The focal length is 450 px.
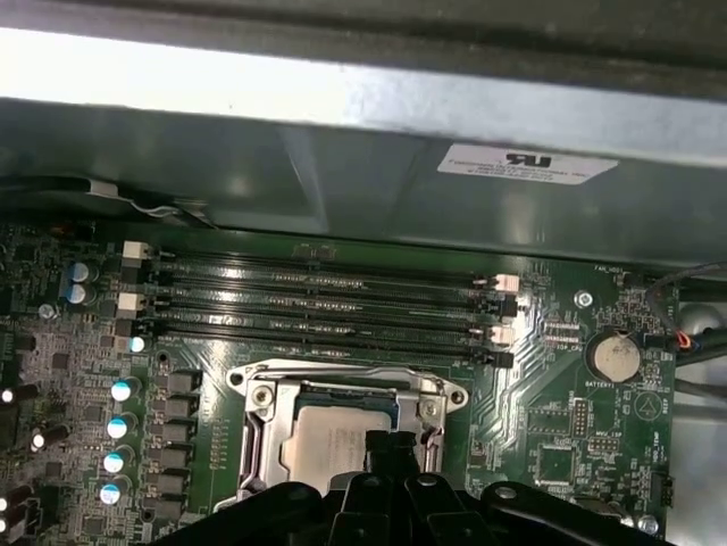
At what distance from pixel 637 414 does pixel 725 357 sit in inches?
2.42

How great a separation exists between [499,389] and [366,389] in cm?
5.8

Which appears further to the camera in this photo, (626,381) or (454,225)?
(626,381)

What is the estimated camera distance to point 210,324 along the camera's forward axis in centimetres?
19.0

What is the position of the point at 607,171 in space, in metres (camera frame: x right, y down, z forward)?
(0.046, -0.020, 0.084)

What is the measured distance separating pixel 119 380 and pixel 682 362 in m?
0.249

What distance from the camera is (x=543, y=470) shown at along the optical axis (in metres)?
0.193

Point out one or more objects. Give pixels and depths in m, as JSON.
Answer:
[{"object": "cover", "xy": [267, 446], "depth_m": 0.184}, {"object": "cpu", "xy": [328, 441], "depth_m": 0.183}, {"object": "coin battery", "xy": [613, 355], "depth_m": 0.189}]

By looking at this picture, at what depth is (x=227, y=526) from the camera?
9.3cm

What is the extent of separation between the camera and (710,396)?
21.0 centimetres

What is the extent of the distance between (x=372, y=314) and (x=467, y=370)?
0.156 ft

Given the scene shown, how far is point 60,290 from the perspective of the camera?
0.190 meters

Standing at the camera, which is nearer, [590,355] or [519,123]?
[519,123]

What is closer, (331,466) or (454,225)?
(454,225)

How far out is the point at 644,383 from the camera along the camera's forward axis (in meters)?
0.196

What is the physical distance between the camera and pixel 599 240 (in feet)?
0.512

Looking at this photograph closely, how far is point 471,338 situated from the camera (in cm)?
19.0

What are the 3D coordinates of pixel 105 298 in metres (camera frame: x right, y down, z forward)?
(-0.109, 0.009, 0.190)
